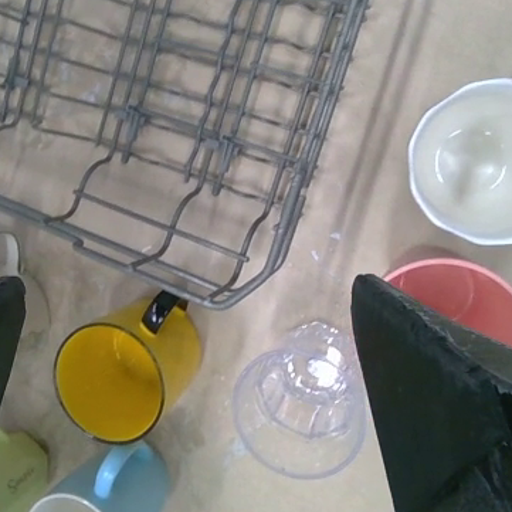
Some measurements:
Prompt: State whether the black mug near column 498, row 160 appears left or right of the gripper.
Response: right

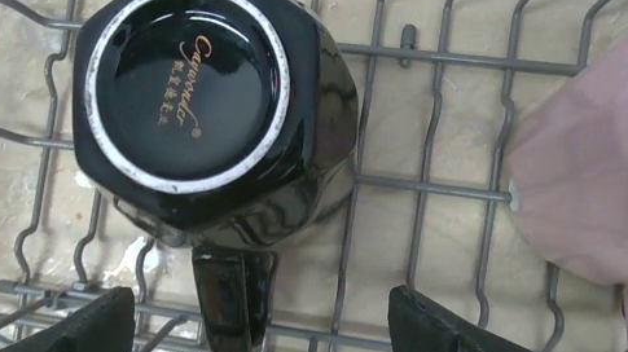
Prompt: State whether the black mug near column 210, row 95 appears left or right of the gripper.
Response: left

